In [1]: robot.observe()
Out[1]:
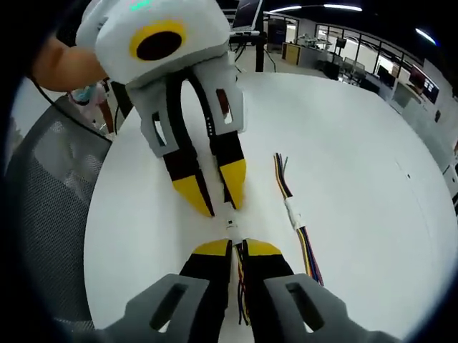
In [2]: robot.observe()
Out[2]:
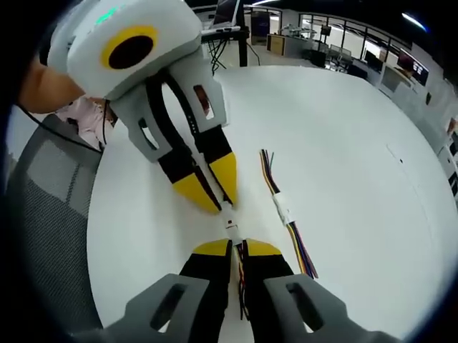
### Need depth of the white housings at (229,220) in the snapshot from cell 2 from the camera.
The depth is 14.2 centimeters.

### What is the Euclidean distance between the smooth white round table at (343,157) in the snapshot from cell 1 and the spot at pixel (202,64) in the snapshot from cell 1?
Around 22.1 centimeters.

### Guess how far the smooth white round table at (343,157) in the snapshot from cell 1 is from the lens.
Roughly 18.6 centimeters.

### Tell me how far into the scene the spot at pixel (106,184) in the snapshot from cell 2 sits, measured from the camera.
I'd say 17.7 centimeters.

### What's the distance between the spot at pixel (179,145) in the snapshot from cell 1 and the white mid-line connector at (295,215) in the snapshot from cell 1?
About 11.8 centimeters apart.

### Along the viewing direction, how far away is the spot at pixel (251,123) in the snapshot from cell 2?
The depth is 22.7 centimeters.

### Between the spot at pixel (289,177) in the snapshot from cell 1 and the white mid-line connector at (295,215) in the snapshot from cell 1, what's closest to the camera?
That's the white mid-line connector at (295,215) in the snapshot from cell 1.

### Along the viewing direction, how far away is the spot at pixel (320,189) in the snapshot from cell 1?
Roughly 15.6 centimeters.

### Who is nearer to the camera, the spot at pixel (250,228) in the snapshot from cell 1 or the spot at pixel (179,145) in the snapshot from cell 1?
That's the spot at pixel (179,145) in the snapshot from cell 1.

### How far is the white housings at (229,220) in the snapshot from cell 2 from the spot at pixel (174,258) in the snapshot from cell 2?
About 6.7 centimeters.

